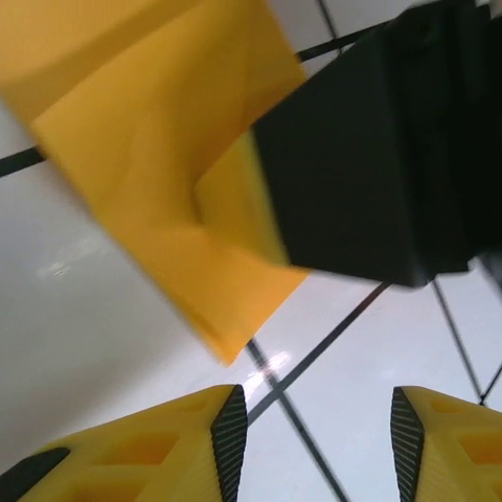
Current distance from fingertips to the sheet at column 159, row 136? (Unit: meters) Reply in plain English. The Euclidean distance from the gripper fingertips to the sheet at column 159, row 136 is 0.089 m.
